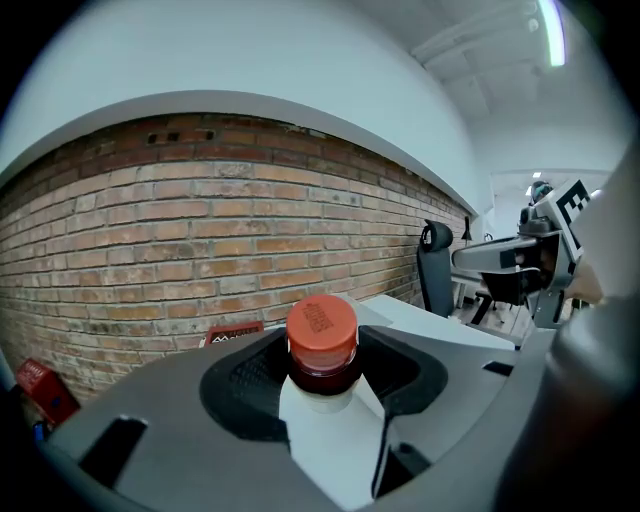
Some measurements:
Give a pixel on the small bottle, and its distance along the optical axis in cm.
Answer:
322,345, 7 cm
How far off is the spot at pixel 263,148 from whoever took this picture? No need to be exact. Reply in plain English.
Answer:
Estimated at 39 cm.
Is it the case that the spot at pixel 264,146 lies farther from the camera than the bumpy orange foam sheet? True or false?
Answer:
I don't see any bumpy orange foam sheet in this image.
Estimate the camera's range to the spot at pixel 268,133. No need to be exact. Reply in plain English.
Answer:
Depth: 39 cm.
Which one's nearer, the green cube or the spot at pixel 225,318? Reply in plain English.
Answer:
I can't spot any green cube.
